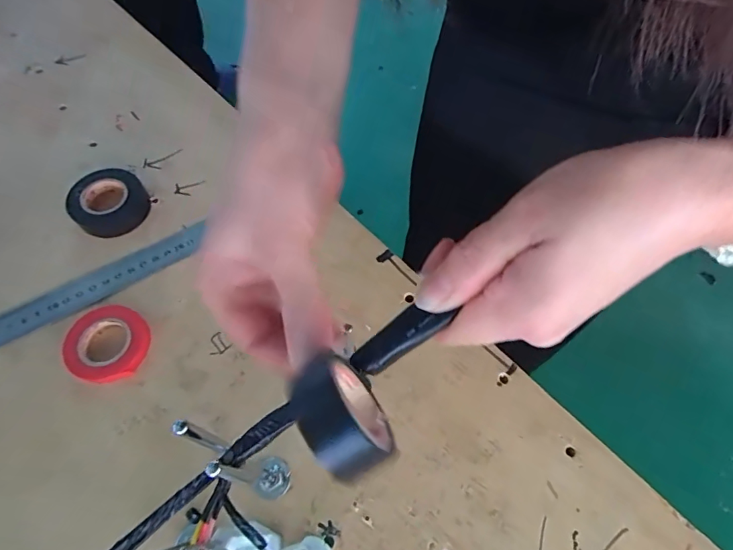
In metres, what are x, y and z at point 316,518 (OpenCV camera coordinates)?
(-0.031, 0.158, 0.300)

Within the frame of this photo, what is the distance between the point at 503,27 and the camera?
49.7 centimetres

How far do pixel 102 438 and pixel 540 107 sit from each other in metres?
0.526

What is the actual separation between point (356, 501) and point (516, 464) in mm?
112

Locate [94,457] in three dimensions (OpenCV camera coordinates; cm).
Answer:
(-18.5, 12.5, 32.7)

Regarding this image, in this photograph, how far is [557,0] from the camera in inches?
18.59

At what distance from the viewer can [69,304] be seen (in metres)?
0.372

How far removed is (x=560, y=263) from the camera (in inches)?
6.48

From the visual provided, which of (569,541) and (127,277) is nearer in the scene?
(569,541)

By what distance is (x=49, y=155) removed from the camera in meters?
0.437

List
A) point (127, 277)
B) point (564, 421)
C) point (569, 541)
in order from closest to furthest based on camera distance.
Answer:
point (569, 541) → point (564, 421) → point (127, 277)

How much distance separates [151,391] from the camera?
341mm

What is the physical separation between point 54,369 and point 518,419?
34.2cm

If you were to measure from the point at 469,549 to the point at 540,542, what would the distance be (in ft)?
0.153

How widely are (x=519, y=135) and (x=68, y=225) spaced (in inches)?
18.55

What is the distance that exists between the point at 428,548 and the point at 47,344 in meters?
0.308

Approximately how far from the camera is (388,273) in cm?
38.3

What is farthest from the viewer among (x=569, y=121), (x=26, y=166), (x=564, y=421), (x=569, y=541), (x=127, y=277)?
(x=569, y=121)

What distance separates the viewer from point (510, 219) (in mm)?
178

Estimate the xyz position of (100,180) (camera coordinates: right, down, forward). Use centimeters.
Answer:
(-22.5, -8.1, 40.5)

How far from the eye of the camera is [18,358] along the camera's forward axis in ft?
1.163

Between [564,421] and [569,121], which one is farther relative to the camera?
[569,121]

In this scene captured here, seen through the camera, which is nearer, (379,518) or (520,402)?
(379,518)
